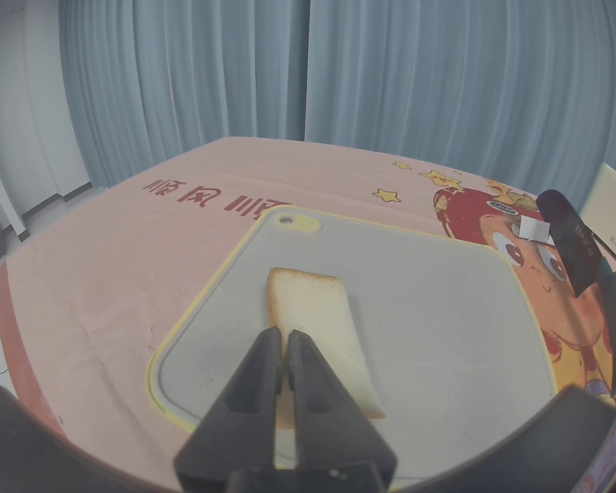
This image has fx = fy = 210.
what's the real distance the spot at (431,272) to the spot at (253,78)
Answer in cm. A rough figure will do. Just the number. 106
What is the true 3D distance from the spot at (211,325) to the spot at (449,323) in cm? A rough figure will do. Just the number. 15
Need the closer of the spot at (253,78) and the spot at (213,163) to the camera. spot at (213,163)
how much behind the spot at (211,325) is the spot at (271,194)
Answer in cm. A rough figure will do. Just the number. 13
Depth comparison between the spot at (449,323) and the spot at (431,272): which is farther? spot at (431,272)
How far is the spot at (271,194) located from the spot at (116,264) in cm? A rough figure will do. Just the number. 18
